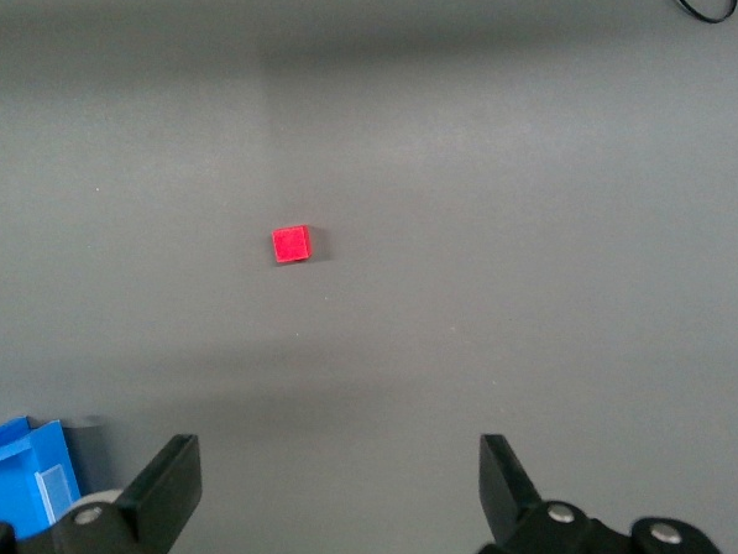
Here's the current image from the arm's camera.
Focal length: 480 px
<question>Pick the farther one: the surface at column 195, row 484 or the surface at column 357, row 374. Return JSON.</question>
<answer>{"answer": "surface at column 357, row 374"}</answer>
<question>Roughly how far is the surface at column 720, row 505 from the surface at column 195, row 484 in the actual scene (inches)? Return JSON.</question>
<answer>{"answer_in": 29.3}</answer>
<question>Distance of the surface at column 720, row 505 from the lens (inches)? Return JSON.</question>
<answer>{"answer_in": 24.7}</answer>
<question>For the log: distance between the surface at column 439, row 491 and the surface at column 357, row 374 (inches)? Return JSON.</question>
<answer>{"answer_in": 7.6}</answer>
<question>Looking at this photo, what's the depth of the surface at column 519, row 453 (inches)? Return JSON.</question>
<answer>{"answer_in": 24.3}</answer>
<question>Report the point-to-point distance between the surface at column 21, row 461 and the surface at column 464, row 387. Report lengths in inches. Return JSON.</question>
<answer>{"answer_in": 21.2}</answer>
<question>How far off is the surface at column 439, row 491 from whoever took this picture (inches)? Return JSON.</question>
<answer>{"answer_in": 24.6}</answer>
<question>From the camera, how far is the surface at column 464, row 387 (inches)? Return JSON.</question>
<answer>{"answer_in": 23.9}</answer>
